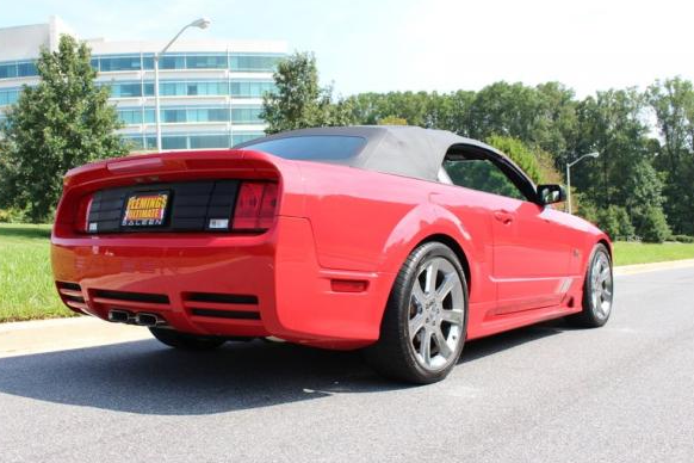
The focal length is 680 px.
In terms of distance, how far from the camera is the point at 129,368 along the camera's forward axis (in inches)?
166

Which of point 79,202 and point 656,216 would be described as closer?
point 79,202

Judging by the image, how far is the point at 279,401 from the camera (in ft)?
11.3

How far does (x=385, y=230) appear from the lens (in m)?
3.49

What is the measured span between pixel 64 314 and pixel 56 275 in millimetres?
2095

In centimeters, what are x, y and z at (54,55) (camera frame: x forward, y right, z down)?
(2861, -1230, -739)

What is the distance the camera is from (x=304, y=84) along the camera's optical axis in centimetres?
2767

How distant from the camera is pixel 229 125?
68.8m

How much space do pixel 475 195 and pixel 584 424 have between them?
5.67ft

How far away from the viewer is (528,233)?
4.89 metres

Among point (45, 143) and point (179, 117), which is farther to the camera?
point (179, 117)

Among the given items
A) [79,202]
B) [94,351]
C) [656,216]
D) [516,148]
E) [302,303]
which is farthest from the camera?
[656,216]

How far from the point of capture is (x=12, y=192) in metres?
29.2

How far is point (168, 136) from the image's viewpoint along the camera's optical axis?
223 ft

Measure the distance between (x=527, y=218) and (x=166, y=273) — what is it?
2752mm

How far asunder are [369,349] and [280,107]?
82.2ft

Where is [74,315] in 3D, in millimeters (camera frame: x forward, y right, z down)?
(5872, -2353, 726)

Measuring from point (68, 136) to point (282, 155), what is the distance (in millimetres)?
26119

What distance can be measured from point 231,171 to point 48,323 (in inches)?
115

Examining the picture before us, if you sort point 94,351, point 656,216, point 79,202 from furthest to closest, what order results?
point 656,216 > point 94,351 > point 79,202

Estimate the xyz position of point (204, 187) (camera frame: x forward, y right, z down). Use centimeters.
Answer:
(338, -71, -22)

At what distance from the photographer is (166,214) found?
3452 millimetres

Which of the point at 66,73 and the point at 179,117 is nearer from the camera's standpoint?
the point at 66,73
